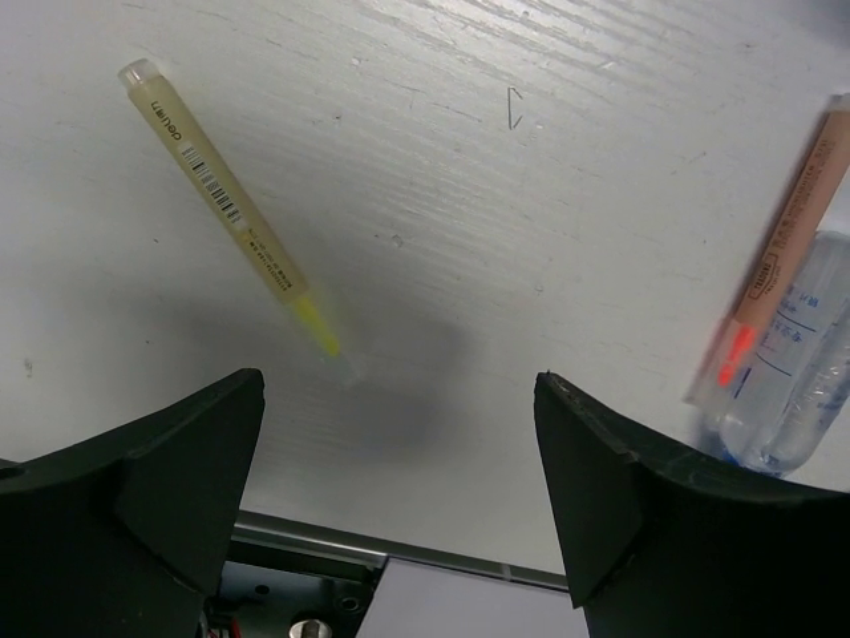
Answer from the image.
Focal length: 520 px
> Tell me how far into the scene the orange highlighter located at (825, 169) sits, measured from the camera. Report lengths in inches. A rough figure will do.
7
> Is the yellow highlighter located at (152, 92) leftwards compared to the claw?
Yep.
> Give the depth of the yellow highlighter located at (152, 92) relative to the camera. Report lengths in inches. A rough figure will do.
6
> Do we move right or left to line up with the orange highlighter located at (825, 169)?
right
